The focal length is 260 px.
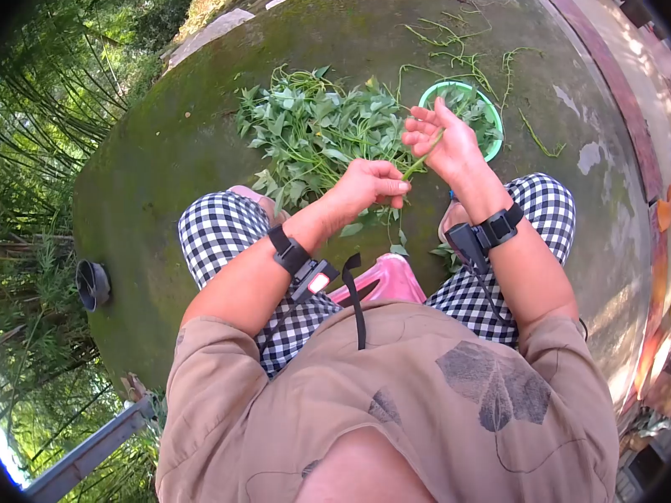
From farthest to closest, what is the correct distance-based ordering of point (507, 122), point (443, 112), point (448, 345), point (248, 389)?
point (507, 122) → point (443, 112) → point (448, 345) → point (248, 389)

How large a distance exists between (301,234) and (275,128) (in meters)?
0.486

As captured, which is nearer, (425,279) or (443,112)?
(443,112)

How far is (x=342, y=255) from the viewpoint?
2.734 ft

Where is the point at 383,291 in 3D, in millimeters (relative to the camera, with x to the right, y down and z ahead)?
(106, 88, 569)

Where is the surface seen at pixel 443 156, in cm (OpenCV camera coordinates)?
(14.4, -12.7, 30.6)

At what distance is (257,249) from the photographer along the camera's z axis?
1.030 ft

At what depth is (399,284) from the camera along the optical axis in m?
0.571

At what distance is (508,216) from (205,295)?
0.389 meters

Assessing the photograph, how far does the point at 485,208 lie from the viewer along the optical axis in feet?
0.910

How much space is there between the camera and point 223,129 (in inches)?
33.17

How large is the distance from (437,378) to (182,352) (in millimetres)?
259

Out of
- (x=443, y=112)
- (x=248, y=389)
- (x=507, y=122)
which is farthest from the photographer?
(x=507, y=122)

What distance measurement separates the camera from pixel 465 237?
0.291 metres

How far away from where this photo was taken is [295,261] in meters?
0.322

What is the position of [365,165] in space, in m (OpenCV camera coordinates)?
(0.041, -0.119, 0.341)

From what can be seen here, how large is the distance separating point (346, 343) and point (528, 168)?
0.900m

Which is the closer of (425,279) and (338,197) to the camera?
(338,197)

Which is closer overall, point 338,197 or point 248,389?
point 248,389

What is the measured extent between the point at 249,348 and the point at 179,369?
0.097 meters

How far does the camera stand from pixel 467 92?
65.6 centimetres

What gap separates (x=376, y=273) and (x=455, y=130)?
0.457 meters

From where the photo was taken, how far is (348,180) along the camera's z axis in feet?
1.099
